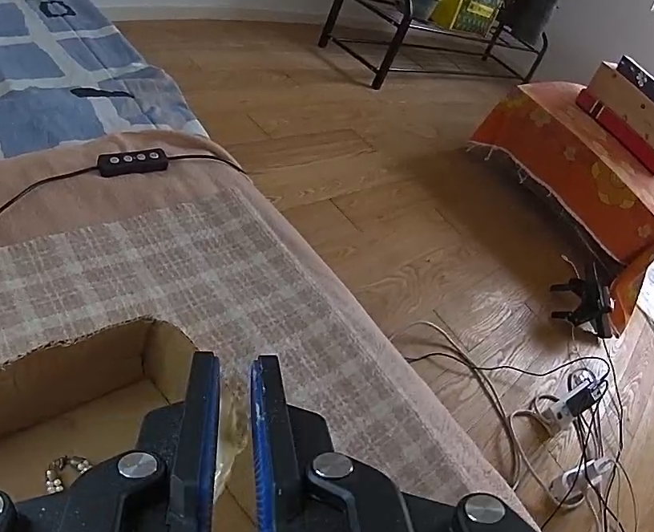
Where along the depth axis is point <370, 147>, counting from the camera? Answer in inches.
The camera is 53.6 inches from point <370, 147>.
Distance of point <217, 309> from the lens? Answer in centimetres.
Roughly 36.8 centimetres from the viewpoint.
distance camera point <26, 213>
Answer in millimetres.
352 millimetres, roughly.
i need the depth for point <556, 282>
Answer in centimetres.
It's roughly 127.5 centimetres from the lens.
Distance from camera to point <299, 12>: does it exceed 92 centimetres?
Yes.
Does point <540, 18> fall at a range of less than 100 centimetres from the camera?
No.
